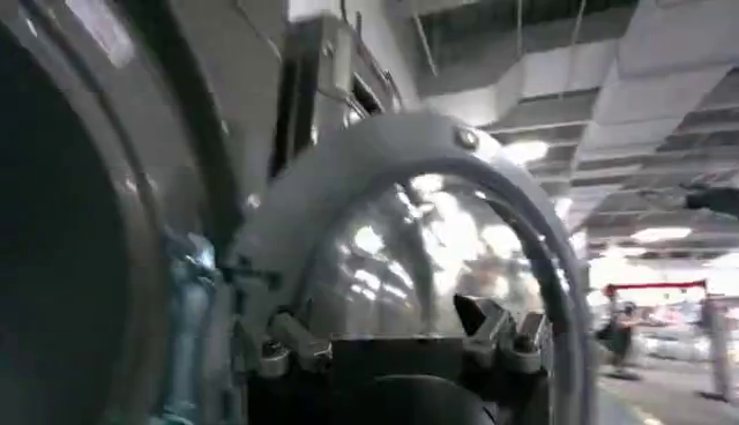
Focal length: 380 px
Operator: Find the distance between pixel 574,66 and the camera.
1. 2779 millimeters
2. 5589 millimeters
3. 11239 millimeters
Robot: 2.
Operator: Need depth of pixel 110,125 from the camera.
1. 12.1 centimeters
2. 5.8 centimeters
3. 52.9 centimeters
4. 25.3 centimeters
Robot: 4.
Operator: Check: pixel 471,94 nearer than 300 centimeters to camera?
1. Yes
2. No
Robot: 2.
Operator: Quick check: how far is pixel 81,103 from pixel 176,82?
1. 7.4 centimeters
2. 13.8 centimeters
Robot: 1.
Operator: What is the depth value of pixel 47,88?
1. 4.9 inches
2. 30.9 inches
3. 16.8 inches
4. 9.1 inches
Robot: 4.
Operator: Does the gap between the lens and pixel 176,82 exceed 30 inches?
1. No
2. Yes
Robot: 1.
